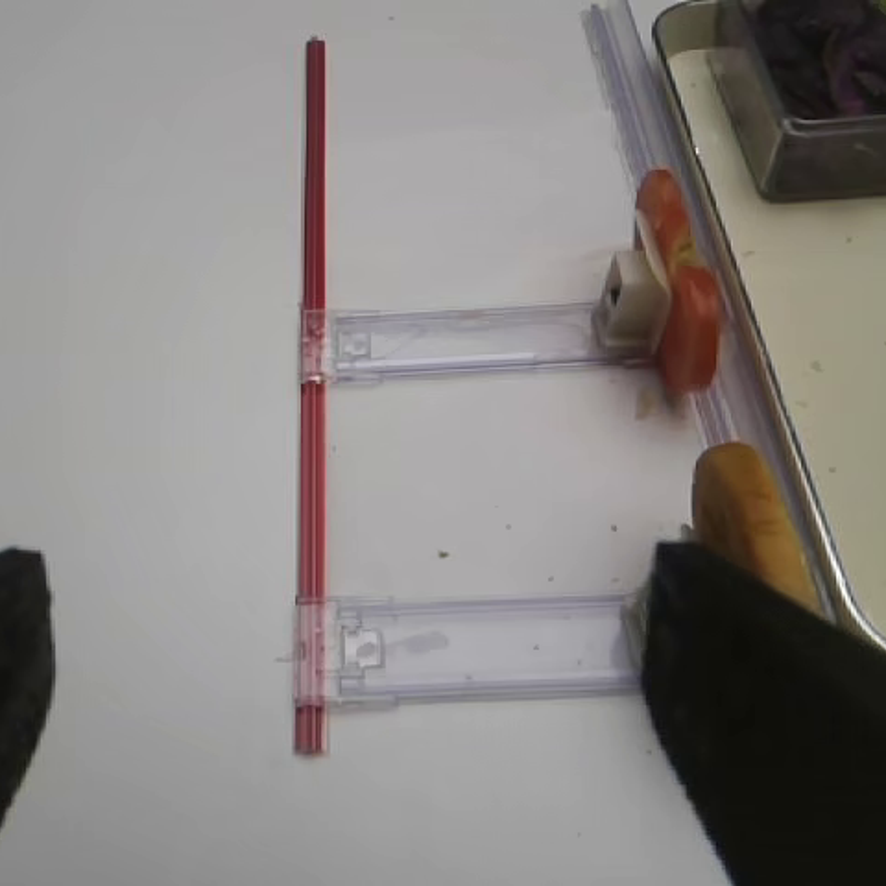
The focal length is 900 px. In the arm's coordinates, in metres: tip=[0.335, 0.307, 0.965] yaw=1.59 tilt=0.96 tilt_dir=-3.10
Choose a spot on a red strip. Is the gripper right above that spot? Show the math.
Red strip: at (311, 582)
Going straight down, the gripper lands at: (368, 837)
Error right in the image ≈ -0.018 m
Error up in the image ≈ 0.084 m
Image right, in the arm's axes = (cos(yaw), sin(yaw)) = (cos(1.59), sin(1.59)) = (-0.019, 1.000)
Image up, in the arm's axes = (-sin(yaw), cos(yaw)) = (-1.000, -0.019)
Move = error right × image right + error up × image up = -0.018 × (-0.019, 1.000) + 0.084 × (-1.000, -0.019) = (-0.084, -0.020) m
New position = tip + move = (0.335, 0.307) + (-0.084, -0.020) = (0.251, 0.287) m
Distance to move = √((-0.084)² + (-0.020)²) = 0.086 m
Lined up (within 0.02 m)? 0.086 ≥ 0.02, so no
